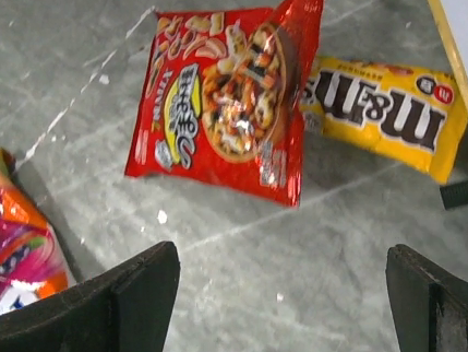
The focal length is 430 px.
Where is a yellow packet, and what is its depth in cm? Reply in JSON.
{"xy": [397, 112], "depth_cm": 22.2}
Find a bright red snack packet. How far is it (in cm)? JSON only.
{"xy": [220, 122], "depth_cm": 22.0}
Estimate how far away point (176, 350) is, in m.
0.28
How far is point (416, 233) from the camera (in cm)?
24.7
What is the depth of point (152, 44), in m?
0.28
